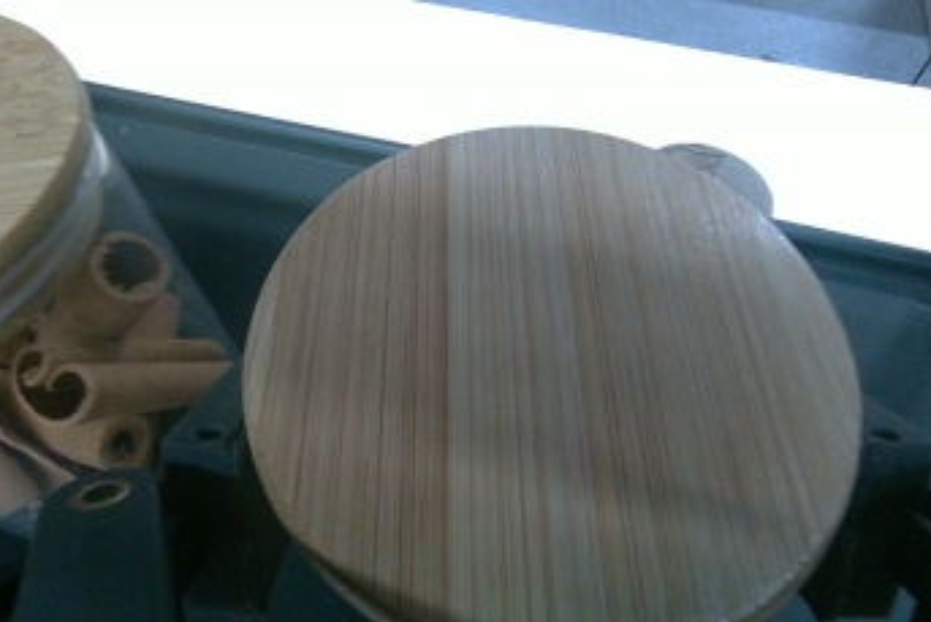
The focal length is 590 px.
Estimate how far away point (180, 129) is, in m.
0.20
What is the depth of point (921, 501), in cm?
7.2
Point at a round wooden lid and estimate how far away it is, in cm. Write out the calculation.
Pixel: (555, 397)
Edges: (245, 388), (856, 388)
Size in the image = 856 - 245 = 611 px
Actual size ≈ 6.0 cm
Distance = focal length * actual size / size in the image = 590 * 6.0 / 611 = 5.8 cm
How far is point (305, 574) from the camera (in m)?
0.13
